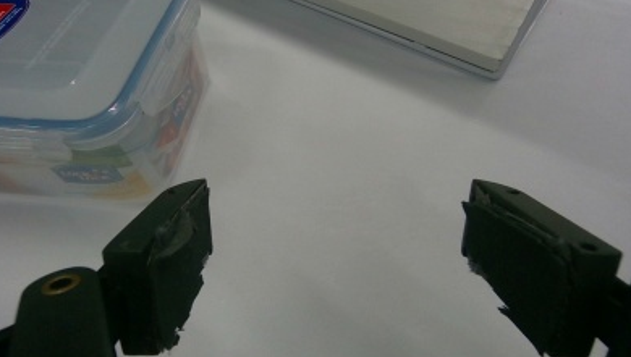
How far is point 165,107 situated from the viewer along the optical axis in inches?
7.38

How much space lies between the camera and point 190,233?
82 millimetres

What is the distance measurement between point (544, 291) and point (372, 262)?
10.1cm

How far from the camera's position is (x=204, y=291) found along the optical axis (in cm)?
16.4

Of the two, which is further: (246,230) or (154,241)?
(246,230)

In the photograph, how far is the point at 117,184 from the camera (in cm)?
18.1

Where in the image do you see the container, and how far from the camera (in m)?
(68, 76), 0.149 m

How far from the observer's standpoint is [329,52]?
255mm

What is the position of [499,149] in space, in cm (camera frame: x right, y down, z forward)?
(10.7, -1.7, 20.7)

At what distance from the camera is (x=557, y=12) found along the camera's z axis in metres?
0.278

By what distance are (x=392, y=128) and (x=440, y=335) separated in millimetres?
117

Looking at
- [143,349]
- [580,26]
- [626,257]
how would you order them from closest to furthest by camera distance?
1. [143,349]
2. [626,257]
3. [580,26]

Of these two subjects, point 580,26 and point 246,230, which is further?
point 580,26

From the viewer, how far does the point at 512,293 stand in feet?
0.267

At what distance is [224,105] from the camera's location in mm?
227

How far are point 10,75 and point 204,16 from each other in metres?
0.167

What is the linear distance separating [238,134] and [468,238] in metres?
0.154

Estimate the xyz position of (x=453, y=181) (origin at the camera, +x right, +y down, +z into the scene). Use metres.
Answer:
(0.076, 0.002, 0.195)
